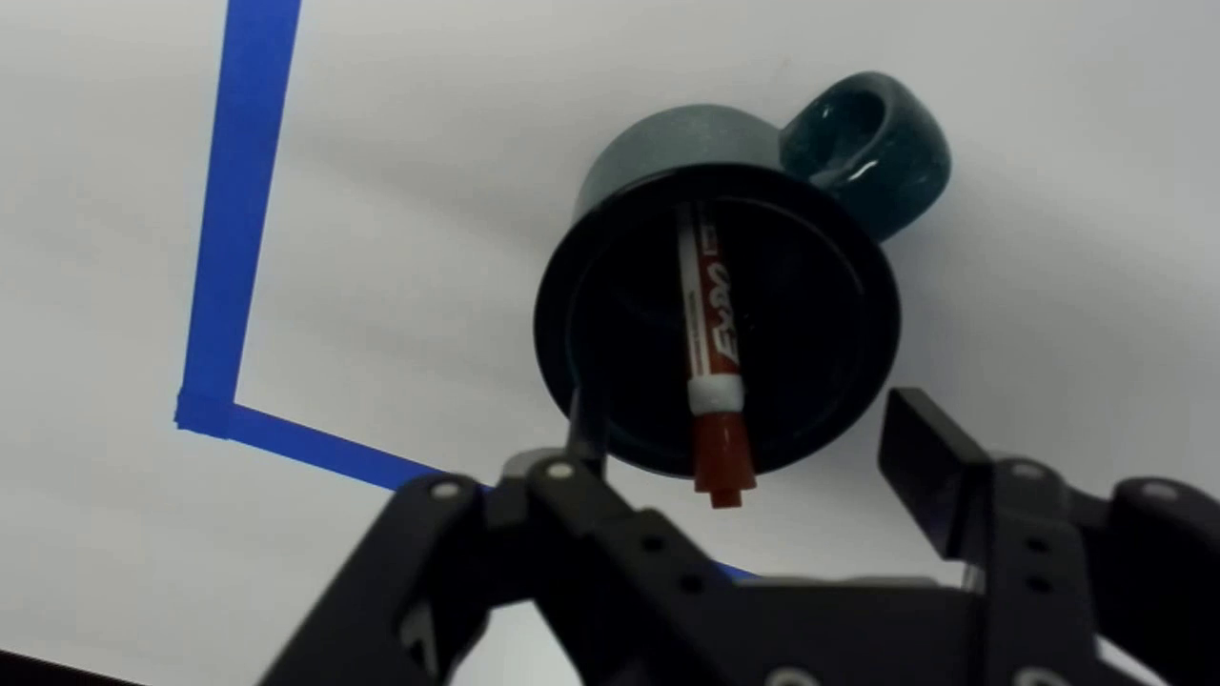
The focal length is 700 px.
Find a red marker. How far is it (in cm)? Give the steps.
Position in the image: (713, 360)
Endpoints: (687, 358), (738, 352)
Size in pixels = √((738 − 687)² + (358 − 352)²) = 51 px
Physical size ≈ 1.5 cm
Depth = focal length × physical size ÷ size in pixels = 700 × 1.5 ÷ 51 = 20.6 cm
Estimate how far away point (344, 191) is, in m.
0.275
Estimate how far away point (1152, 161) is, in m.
0.258
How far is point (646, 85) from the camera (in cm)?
25.0
